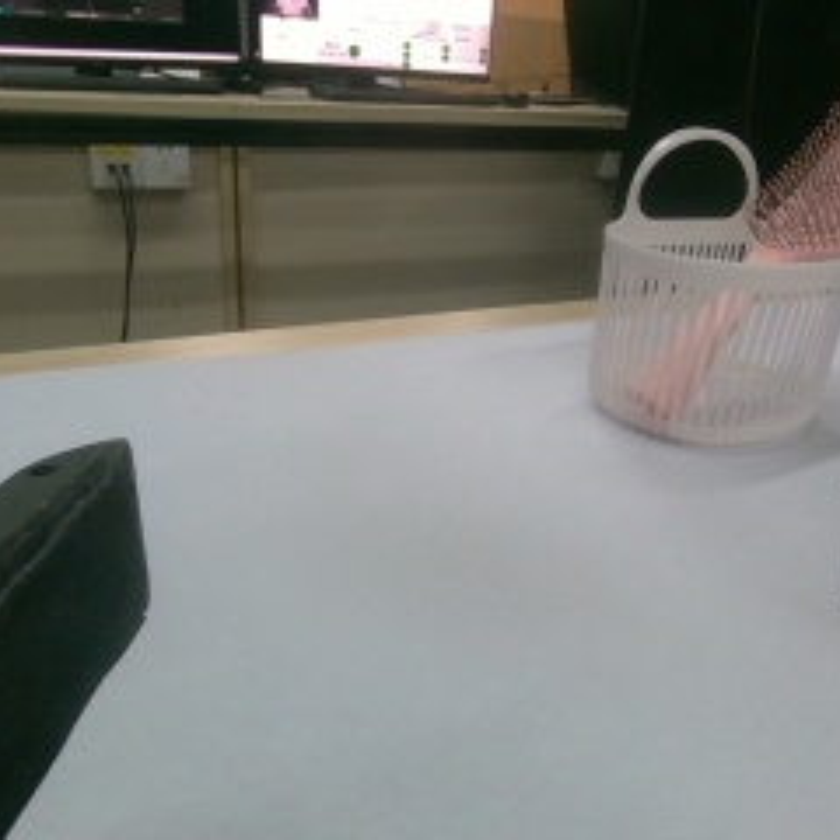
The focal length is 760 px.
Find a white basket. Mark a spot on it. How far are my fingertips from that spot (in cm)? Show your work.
Where the fingertips would meet: at (486, 470), depth ≈ 11.4 cm
White basket: at (715, 323), depth ≈ 34.2 cm
Ahead = object depth − fingertip depth = 34.2 − 11.4 = 22.8 cm
Right of the fingertips ≈ 12.3 cm
Down from the fingertips ≈ -5.1 cm
Distance = √(ahead² + right² + down²) = √(22.8² + 12.3² + (-5.1)²) = 26.4 cm
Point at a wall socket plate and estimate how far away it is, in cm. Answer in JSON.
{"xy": [159, 166], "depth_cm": 135.5}
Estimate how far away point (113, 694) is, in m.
0.214
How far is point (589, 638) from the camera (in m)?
0.246
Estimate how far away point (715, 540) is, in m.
0.301
